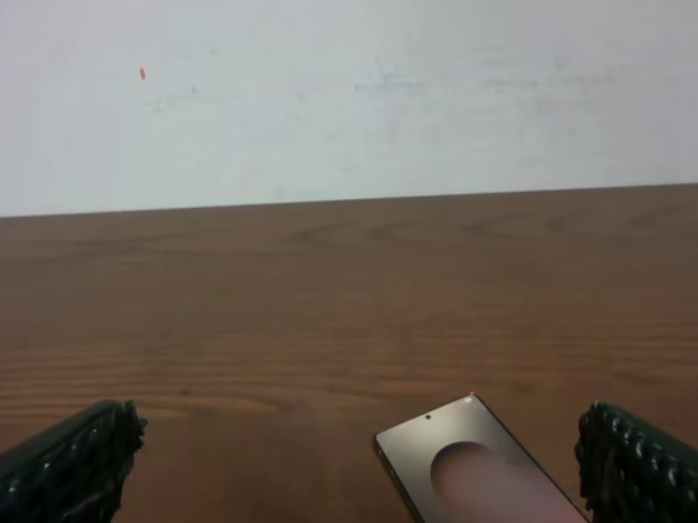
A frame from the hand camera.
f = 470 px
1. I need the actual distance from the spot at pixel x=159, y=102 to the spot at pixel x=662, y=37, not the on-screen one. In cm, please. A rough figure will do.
roughly 60 cm
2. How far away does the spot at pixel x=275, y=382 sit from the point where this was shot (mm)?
roughly 340 mm
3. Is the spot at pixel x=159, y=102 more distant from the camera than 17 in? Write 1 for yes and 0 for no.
1
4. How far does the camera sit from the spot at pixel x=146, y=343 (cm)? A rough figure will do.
roughly 38 cm
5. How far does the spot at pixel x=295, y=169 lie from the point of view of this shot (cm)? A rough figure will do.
roughly 60 cm
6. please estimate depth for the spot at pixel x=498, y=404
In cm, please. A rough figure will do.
roughly 31 cm
